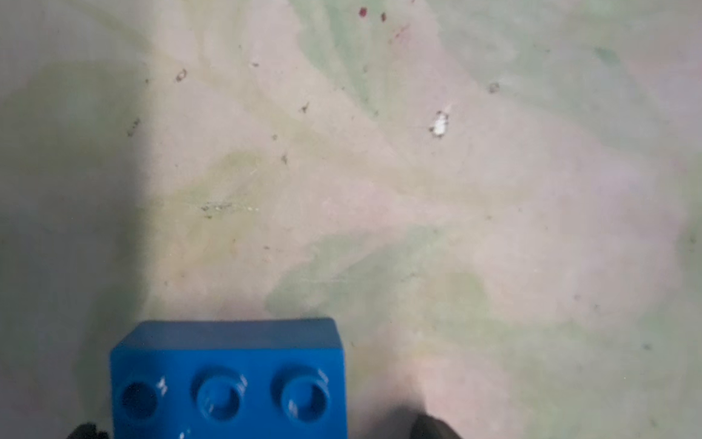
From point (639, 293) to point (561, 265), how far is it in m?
0.02

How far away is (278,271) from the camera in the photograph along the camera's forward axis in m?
0.09

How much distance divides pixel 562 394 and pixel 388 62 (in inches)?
3.11

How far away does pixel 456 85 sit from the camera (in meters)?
0.10

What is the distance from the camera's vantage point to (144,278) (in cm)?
8.9

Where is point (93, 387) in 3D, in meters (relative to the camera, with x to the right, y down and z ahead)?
(-0.062, 0.038, 0.089)

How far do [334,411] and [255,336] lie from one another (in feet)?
0.07

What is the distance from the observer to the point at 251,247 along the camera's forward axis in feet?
0.30

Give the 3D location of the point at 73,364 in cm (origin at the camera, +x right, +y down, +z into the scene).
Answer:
(-6.7, 3.3, 8.8)

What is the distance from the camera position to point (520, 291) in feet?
0.34

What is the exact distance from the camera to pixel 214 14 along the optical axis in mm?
87

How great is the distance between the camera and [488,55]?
9.7 centimetres

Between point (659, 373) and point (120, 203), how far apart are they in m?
0.12

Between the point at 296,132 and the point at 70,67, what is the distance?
5.5 centimetres

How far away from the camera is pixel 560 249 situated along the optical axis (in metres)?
0.10

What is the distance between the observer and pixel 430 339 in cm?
10.0

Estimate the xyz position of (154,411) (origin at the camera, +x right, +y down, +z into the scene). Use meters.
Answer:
(-0.037, 0.034, 0.072)

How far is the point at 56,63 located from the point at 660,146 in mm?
136
